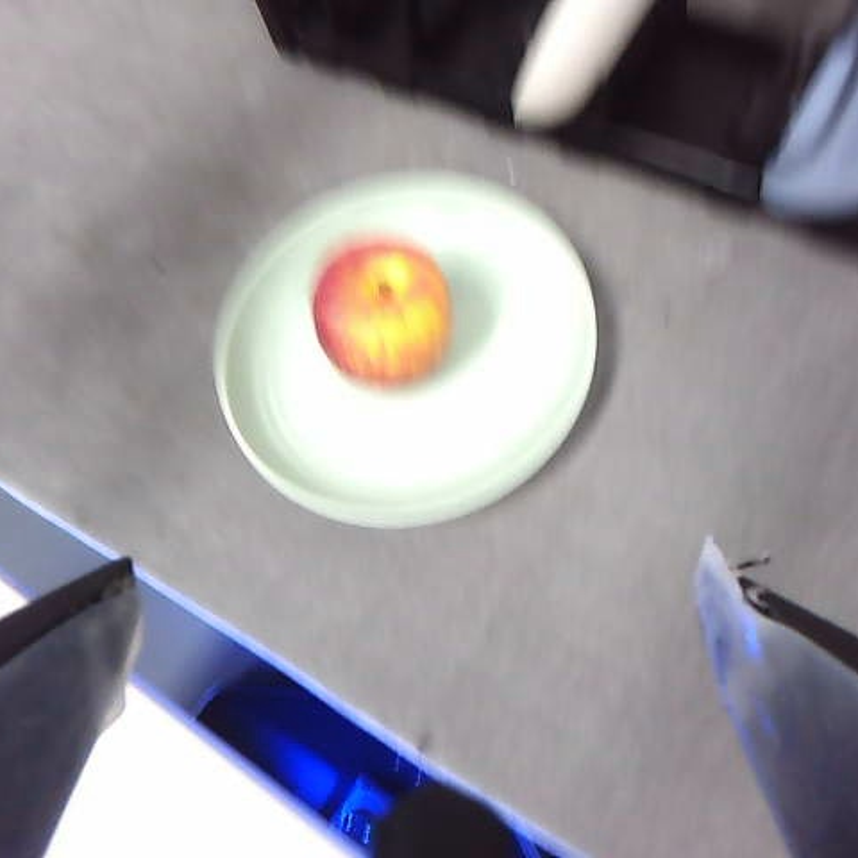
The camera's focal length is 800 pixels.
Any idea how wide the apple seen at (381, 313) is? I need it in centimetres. 7 cm.
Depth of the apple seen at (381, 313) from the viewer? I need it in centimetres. 38 cm.
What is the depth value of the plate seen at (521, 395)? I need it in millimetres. 414 mm.
